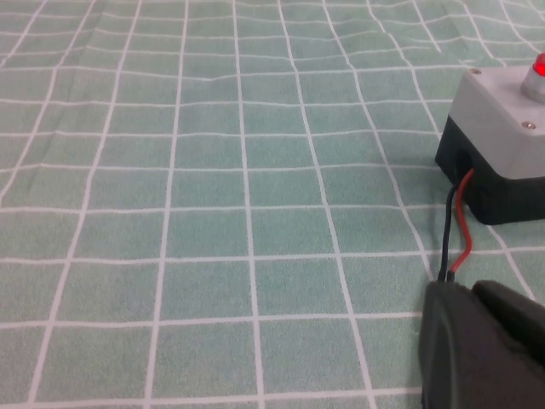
Question: Which of the glowing button switch @ (538, 67) or point (289, 29) is the shorter distance from the camera?
A: the glowing button switch @ (538, 67) B: point (289, 29)
Answer: A: the glowing button switch @ (538, 67)

Question: Estimate the distance from the camera to point (241, 207).
A: 64cm B: 31cm C: 22cm D: 45cm
Answer: B: 31cm

Question: what is distance between the glowing button switch @ (538, 67) and point (46, 227)
A: 10cm B: 29cm C: 6cm D: 17cm
Answer: B: 29cm

Question: Looking at this photo, what's the depth of point (46, 227)?
A: 15cm B: 58cm C: 29cm
Answer: C: 29cm

Question: Check: point (198, 345) nearer than 12cm to camera?
A: Yes B: No
Answer: B: No

Question: Which of point (243, 54) and point (158, 372) is at the greater distance from the camera?
A: point (243, 54) B: point (158, 372)
Answer: A: point (243, 54)

